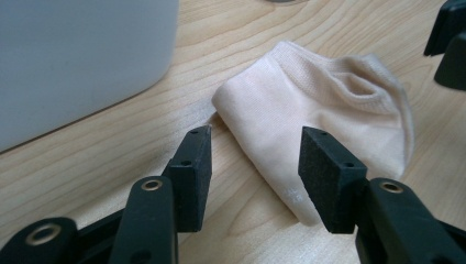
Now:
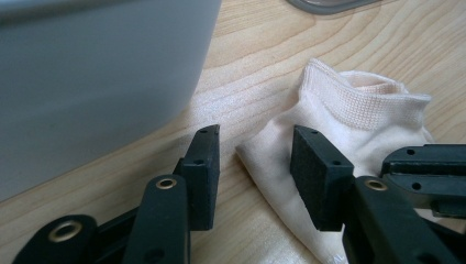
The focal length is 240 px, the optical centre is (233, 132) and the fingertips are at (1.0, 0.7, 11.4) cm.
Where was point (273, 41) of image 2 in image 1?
[237, 24]
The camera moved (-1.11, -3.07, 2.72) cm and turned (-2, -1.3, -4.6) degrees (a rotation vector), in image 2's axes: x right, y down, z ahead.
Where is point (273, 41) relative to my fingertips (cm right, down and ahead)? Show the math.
In image 1: (237, 24)
Lens distortion: small
With the camera's turn undone = (237, 24) rotated by (2, 1.3, 4.6) degrees = (252, 15)
Shift in y = 15 − 41 = -26 px
Pixels from centre = 15 − 132 = -117 px
Depth = (focal length × move down − pixels from centre × move ahead) ÷ shift = (240 × (-3.07) − (-117) × 2.72) ÷ (-26) = (-736.8 − (-318.24)) ÷ (-26) = -418.56 ÷ (-26) = 16.1 cm
Right of the camera = (x − centre x) × depth ÷ focal length = (273 − 233) × 16.1 ÷ 240 = 2.7 cm
Down from the camera = (y − centre y) × depth ÷ focal length = (41 − 132) × 16.1 ÷ 240 = -6.1 cm
Offset = (right, down, depth) − fingertips = (2.7, -6.1, 16.1) − (1.0, 0.7, 11.4) = (1.7, -6.8, 4.7) cm
Between the fingers? no
